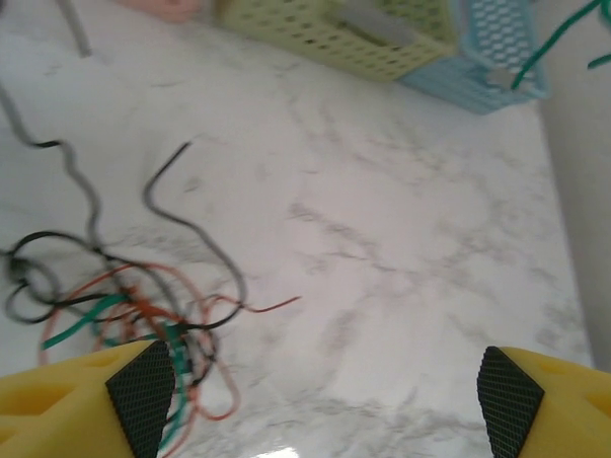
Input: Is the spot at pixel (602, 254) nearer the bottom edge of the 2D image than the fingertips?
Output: no
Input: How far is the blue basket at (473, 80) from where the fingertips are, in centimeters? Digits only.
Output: 43.8
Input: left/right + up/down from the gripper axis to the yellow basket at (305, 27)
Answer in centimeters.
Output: left by 2.0 and up by 6.9
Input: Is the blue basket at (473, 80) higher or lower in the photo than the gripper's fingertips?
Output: higher
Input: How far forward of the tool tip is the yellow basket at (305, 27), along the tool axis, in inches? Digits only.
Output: 11.2
